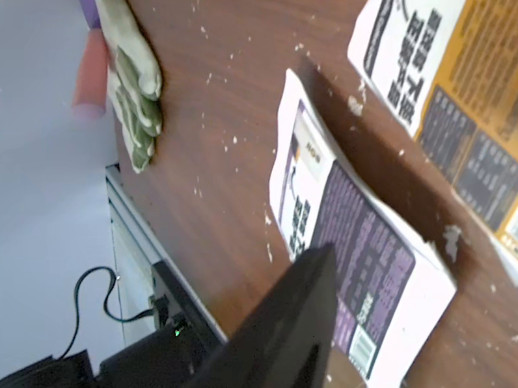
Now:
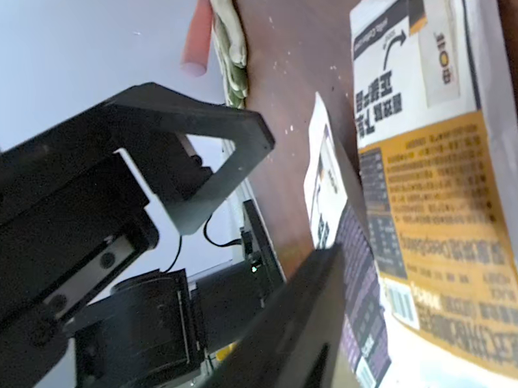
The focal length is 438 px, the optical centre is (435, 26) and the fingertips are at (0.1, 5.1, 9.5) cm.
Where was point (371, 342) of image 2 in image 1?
[369, 302]
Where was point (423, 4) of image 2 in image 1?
out of view
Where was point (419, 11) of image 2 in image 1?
out of view
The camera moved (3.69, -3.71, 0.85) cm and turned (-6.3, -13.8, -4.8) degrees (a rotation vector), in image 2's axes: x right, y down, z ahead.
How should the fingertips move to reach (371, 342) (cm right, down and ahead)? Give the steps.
Match in image 1: (369, 302)
Lens distortion: small
Corrected for the turn = (369, 302) rotated by (6.3, 13.8, 4.8) degrees = (456, 234)
Shift in y = 234 − 342 = -108 px
Pixels from centre = 234 − 26 = 208 px
Depth = (focal length × move down − pixels from centre × move ahead) / shift = (438 × (-3.71) − 208 × 0.85) / (-108) = (-1624.98 − 176.8) / (-108) = -1801.78 / (-108) = 16.7 cm
Right of the camera ≈ -2.5 cm
Down from the camera ≈ 11.3 cm
From the fingertips = (right, down, depth) − fingertips = (-2.5, 11.3, 16.7) − (0.1, 5.1, 9.5) = (-2.6, 6.2, 7.2) cm
Between the fingers? no
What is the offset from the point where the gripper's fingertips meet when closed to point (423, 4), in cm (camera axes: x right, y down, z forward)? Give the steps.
Match in image 1: out of view, so can't triangulate
Depth ≈ 12.9 cm
Right of the camera = (x − centre x) × depth / focal length = (423 − 435) × 12.9 / 438 = -0.4 cm
Down from the camera = (y − centre y) × depth / focal length = (4 − 26) × 12.9 / 438 = -0.6 cm
From the fingertips = (right, down, depth) − fingertips = (-0.4, -0.6, 12.9) − (0.1, 5.1, 9.5) = (-0.5, -5.7, 3.4) cm
Between the fingers? no
